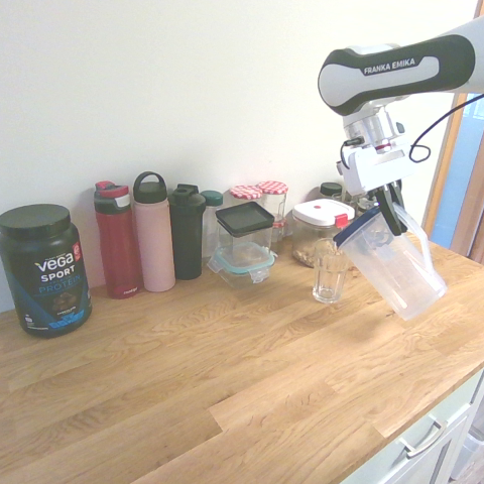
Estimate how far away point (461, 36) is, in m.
0.454
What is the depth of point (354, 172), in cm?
67.7
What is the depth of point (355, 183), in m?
0.680
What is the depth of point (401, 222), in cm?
75.5
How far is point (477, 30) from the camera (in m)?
0.448
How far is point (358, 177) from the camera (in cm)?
67.7
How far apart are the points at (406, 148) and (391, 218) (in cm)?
15.1
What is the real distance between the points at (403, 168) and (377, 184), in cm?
9.7
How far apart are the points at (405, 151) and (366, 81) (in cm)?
26.5
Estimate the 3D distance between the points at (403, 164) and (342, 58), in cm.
27.2
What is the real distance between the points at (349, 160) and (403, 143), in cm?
16.1
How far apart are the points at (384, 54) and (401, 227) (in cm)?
32.7
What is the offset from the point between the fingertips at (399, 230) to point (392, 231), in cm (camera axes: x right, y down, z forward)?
-1.4, 0.2, -0.1
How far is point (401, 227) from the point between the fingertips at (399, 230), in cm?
1.5
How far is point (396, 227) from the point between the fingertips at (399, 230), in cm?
1.6
